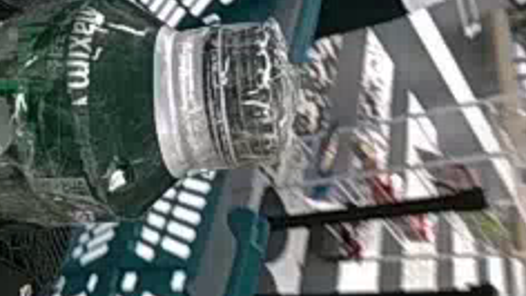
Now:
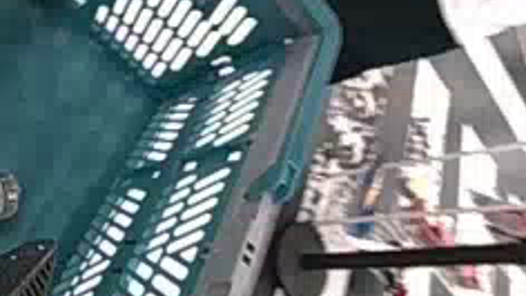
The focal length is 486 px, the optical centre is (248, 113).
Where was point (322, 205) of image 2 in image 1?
[281, 172]
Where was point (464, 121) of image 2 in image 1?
[409, 87]
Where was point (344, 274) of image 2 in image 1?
[303, 234]
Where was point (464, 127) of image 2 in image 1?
[409, 93]
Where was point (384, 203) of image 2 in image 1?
[339, 165]
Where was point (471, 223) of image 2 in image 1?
[418, 179]
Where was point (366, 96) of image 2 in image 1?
[319, 67]
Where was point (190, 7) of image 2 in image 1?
out of view
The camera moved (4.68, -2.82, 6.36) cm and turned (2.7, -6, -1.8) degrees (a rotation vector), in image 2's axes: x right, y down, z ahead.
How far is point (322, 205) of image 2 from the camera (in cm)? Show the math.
In image 1: (281, 172)
Lens distortion: small
Without the rotation = (281, 172) rotated by (-2.7, 6, 1.8) degrees = (331, 198)
Shift in x = 331 - 322 = 9 px, too small to triangulate
Depth by eye ≈ 214.0 cm
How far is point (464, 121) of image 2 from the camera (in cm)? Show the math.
In image 1: (409, 87)
Lens distortion: small
Without the rotation = (409, 87) rotated by (-2.7, 6, 1.8) degrees = (468, 115)
Shift in y = 115 - 121 = -6 px, too small to triangulate
Depth by eye ≈ 364.5 cm
